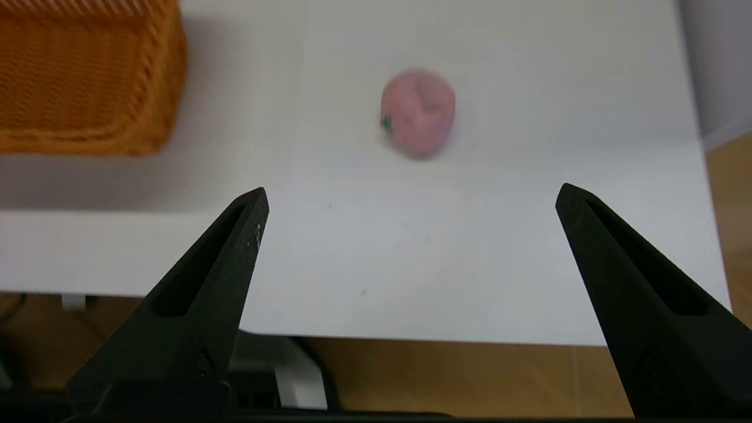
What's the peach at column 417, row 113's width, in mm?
Around 57 mm

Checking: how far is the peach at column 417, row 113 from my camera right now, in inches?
Around 10.9 in

